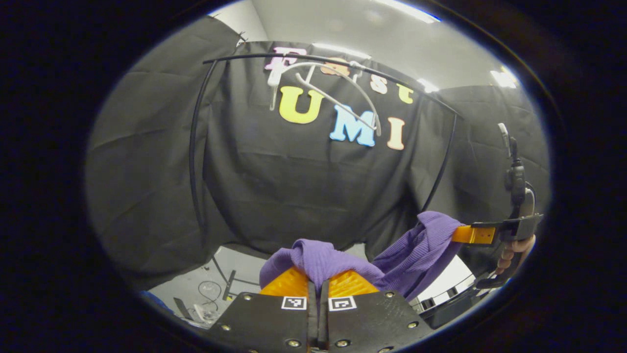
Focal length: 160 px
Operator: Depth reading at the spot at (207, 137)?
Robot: 0.836 m.
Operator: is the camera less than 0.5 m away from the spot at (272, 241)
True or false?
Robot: False.
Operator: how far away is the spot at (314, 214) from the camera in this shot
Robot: 1.107 m.
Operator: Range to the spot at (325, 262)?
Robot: 0.105 m.
